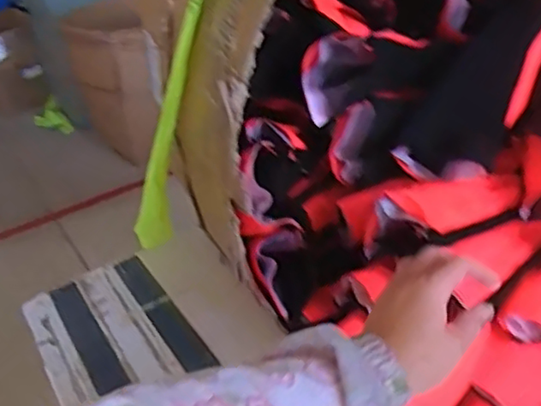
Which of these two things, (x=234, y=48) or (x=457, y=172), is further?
(x=457, y=172)

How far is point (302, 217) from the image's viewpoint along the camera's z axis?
694 mm

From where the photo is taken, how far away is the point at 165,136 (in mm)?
705

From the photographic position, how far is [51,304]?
819mm

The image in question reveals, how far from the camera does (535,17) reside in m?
0.624

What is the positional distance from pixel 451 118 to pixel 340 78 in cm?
13.8

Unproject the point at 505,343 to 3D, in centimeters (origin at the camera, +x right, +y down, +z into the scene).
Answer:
(21.9, 13.1, 59.5)

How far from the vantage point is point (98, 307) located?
817 millimetres

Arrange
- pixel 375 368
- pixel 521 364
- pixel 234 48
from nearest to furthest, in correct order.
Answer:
pixel 375 368, pixel 234 48, pixel 521 364

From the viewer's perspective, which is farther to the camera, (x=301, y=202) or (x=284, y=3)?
(x=301, y=202)

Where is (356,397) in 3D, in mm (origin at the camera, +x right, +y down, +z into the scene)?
(54, 122, 400)

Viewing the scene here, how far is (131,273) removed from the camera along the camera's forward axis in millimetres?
864

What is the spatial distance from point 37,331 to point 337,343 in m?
0.525

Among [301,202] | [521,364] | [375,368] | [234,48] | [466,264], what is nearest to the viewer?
[375,368]

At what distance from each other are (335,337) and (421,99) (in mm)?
306

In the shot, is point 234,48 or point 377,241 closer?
point 234,48

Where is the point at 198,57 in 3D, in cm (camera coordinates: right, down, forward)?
(-7.5, -14.9, 64.3)

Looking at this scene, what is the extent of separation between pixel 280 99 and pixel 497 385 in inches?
13.78

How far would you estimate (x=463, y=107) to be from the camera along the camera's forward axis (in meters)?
0.633

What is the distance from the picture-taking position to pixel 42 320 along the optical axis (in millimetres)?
806

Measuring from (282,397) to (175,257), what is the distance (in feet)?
1.597

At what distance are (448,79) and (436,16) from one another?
155 millimetres

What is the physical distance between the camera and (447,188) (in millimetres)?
578
